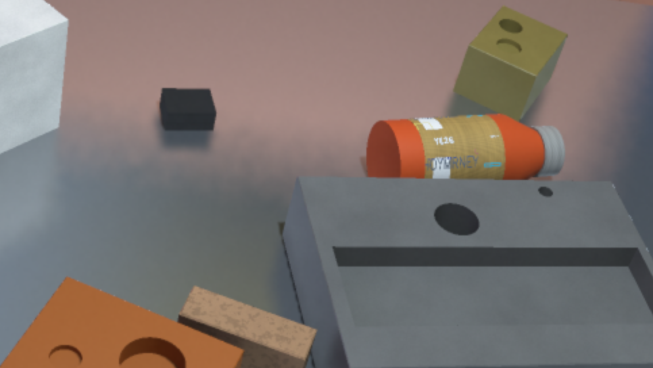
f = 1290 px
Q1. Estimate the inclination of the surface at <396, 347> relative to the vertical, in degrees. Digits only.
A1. 90

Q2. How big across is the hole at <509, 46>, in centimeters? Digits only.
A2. 1.6

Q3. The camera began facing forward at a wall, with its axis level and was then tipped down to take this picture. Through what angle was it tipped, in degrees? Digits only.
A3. 40

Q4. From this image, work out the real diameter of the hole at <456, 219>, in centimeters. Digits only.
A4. 2.4

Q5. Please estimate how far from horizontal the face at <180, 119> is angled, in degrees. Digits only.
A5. 88

